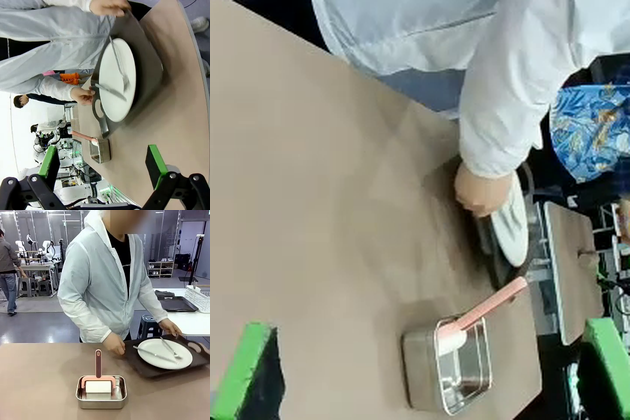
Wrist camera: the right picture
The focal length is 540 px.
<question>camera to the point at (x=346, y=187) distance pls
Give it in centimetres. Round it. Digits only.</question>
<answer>64</answer>
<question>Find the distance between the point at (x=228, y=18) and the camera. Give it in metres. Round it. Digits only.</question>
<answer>0.49</answer>
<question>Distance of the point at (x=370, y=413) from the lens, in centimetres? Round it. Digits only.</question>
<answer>60</answer>
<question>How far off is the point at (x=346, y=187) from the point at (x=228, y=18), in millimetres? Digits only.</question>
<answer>242</answer>
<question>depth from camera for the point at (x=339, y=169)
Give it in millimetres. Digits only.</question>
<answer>635</answer>
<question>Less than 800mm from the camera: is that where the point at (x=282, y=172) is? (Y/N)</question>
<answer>Y</answer>
